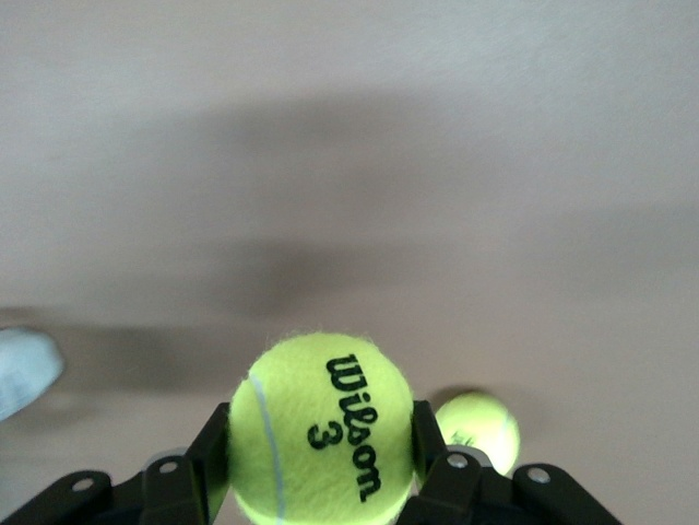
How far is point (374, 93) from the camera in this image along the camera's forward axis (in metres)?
0.283

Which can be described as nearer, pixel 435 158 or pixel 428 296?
pixel 435 158

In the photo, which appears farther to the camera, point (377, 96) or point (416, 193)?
point (416, 193)

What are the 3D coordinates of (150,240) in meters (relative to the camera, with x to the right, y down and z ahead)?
(-0.167, -0.020, 0.348)

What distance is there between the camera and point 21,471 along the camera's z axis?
0.489 meters

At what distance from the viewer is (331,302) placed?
34.9cm

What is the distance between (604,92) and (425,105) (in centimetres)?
11.2

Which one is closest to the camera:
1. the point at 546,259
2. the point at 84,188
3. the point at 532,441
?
the point at 546,259

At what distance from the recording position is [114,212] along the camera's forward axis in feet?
1.123

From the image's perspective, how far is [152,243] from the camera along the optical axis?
34.9cm

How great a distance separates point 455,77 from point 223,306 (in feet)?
0.838

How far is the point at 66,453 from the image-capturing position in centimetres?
46.8

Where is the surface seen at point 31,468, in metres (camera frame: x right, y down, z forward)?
(-0.372, 0.237, 0.486)

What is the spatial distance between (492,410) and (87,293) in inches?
14.31

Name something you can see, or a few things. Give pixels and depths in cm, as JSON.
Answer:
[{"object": "yellow Wilson tennis ball", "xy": [323, 428], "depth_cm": 12.3}]

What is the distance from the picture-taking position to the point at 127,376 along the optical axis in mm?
411

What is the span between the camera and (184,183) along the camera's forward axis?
1.065 ft

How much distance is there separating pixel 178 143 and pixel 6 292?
236mm
